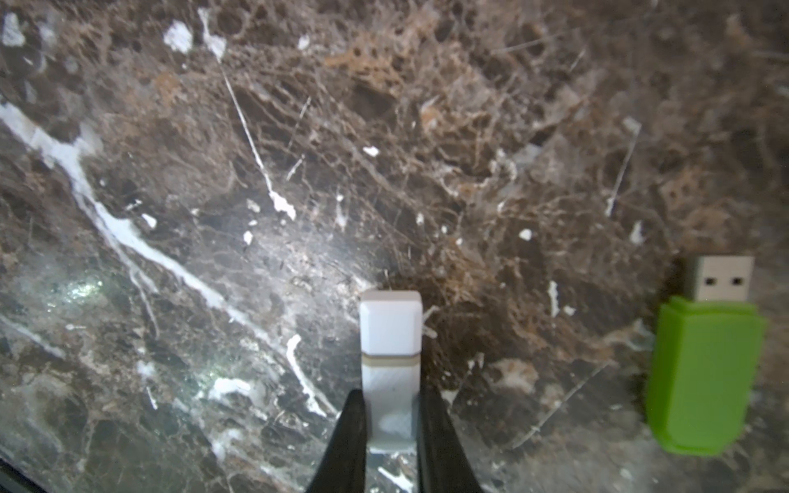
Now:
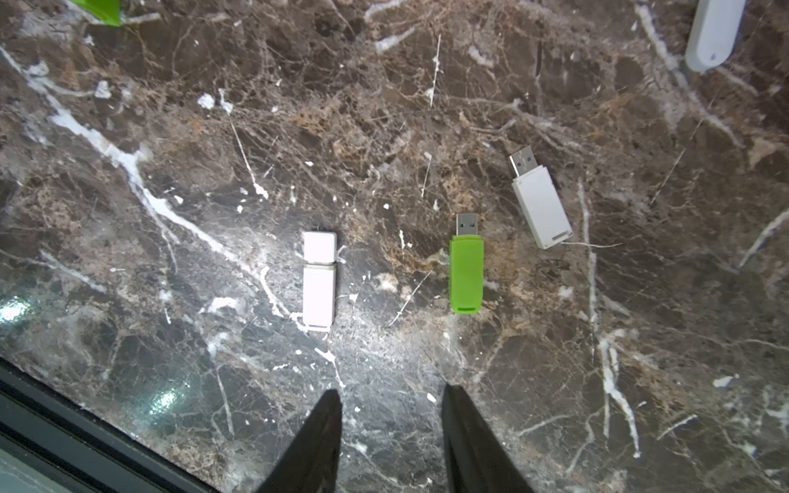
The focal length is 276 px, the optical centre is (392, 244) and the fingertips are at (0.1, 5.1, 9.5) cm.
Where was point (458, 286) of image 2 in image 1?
[687, 409]
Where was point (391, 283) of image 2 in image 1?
[523, 378]
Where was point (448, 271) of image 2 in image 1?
[647, 365]
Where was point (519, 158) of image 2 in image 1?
out of view
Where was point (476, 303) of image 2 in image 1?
[720, 440]
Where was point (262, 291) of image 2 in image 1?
[291, 374]
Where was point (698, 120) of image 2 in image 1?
out of view
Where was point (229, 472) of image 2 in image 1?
out of view
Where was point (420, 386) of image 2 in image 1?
out of view
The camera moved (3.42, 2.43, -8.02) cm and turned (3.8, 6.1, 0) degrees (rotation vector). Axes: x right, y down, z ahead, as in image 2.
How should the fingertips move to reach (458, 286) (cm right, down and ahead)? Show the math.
Match in image 1: (687, 409)
Lens distortion: small
Corrected for the turn = (687, 409) rotated by (-3.8, -6.1, 0) degrees = (640, 417)
Disparity in x = 640 − 458 = 182 px
Pixels from centre = 640 − 392 = 248 px
Depth = (focal length × move right − pixels from centre × move ahead) / disparity = (276 × 3.42 − 248 × (-8.02)) / 182 = (943.92 − (-1988.96)) / 182 = 2932.88 / 182 = 16.1 cm
Right of the camera ≈ 3.8 cm
Down from the camera ≈ 2.3 cm
Offset = (right, down, depth) − fingertips = (3.8, 2.3, 16.1) − (0.1, 5.1, 9.5) = (3.7, -2.8, 6.6) cm
Between the fingers? no
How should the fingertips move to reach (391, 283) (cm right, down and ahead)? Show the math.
Match in image 1: (523, 378)
Lens distortion: small
Corrected for the turn = (523, 378) rotated by (-3.8, -6.1, 0) degrees = (492, 395)
Disparity in y = 395 − 283 = 112 px
Pixels from centre = 395 − 244 = 151 px
Depth = (focal length × move down − pixels from centre × move ahead) / disparity = (276 × 2.43 − 151 × (-8.02)) / 112 = (670.68 − (-1211.02)) / 112 = 1881.7 / 112 = 16.8 cm
Right of the camera ≈ -0.1 cm
Down from the camera ≈ 2.2 cm
Offset = (right, down, depth) − fingertips = (-0.1, 2.2, 16.8) − (0.1, 5.1, 9.5) = (-0.2, -2.9, 7.3) cm
Between the fingers? no
